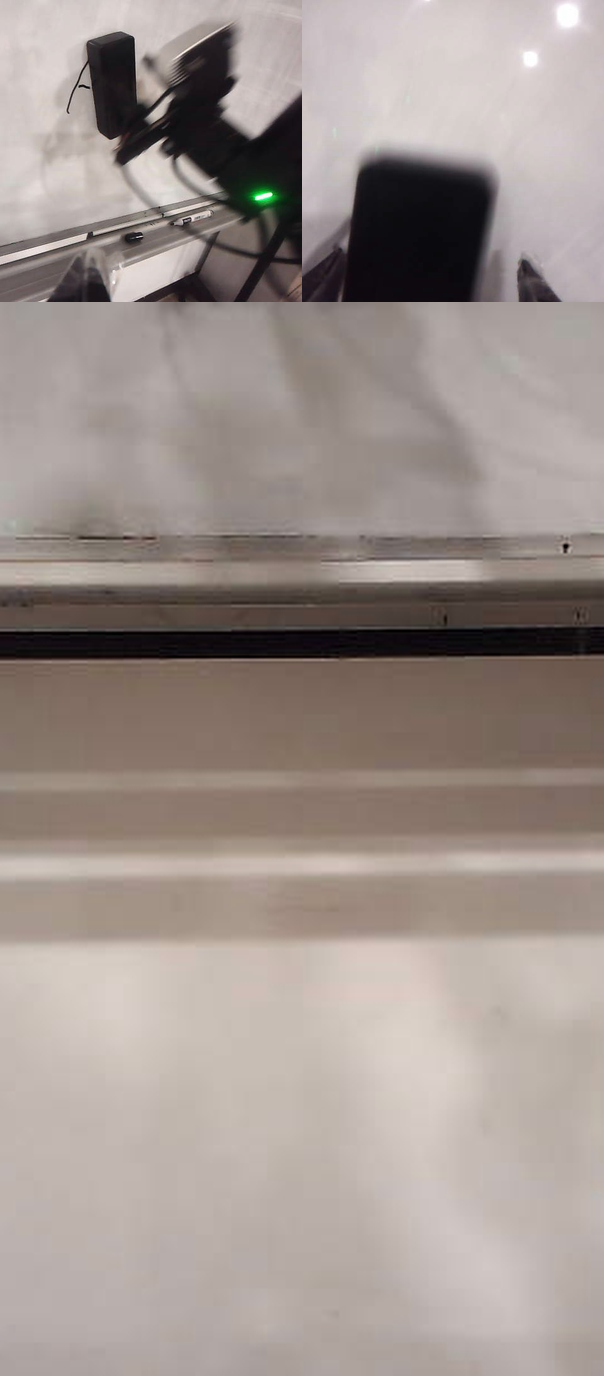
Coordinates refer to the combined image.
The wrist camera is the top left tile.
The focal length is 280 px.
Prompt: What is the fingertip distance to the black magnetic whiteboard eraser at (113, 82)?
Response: 0.265m

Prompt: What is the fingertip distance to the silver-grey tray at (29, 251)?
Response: 0.379m

